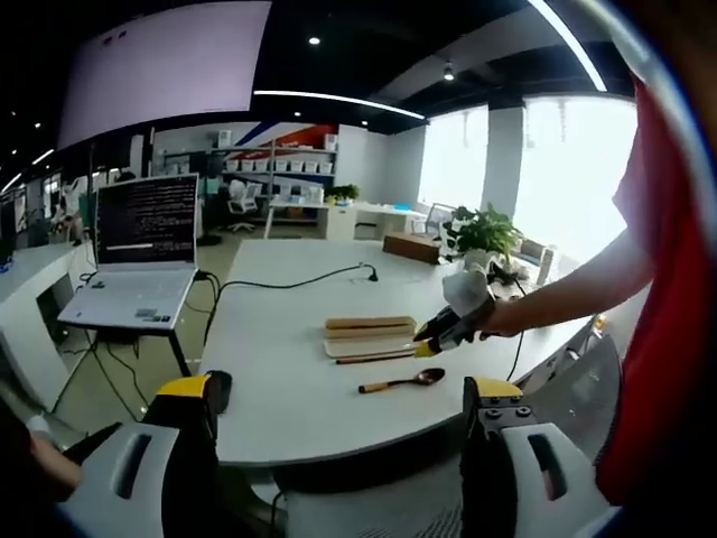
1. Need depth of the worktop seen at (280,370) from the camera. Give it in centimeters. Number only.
42.5
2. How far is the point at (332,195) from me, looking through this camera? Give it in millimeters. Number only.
3415
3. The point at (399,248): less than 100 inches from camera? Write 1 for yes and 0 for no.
1
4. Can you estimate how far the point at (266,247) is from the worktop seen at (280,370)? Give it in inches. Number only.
33.2
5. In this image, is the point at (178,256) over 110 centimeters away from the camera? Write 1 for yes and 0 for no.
0
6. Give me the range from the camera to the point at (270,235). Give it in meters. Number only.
3.909
